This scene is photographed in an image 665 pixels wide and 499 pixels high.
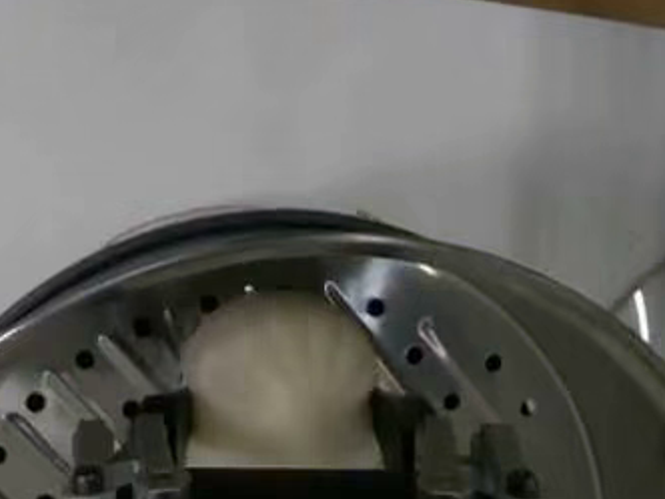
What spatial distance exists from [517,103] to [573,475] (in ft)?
0.762

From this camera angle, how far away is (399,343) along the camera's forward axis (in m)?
0.254

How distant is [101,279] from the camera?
160 mm

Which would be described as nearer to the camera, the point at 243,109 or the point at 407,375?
the point at 407,375

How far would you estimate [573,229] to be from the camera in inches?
17.30

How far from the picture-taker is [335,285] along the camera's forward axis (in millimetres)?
241

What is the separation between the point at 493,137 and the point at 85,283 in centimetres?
31.3

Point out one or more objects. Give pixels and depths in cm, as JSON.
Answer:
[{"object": "baozi", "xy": [281, 375], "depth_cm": 22.9}]

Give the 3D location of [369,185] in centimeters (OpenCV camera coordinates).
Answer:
(2.1, -3.8, 39.9)

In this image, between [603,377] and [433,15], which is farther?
[433,15]

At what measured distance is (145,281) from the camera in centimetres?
16.3

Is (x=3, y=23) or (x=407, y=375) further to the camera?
(x=3, y=23)

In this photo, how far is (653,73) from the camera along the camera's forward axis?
44.6cm

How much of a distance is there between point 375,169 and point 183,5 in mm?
146

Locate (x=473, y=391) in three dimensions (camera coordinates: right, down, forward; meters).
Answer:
(0.054, 0.056, 0.265)

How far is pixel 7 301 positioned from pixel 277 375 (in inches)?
7.84

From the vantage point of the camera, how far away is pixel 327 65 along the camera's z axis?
0.387 m

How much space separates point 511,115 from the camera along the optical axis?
0.421 meters
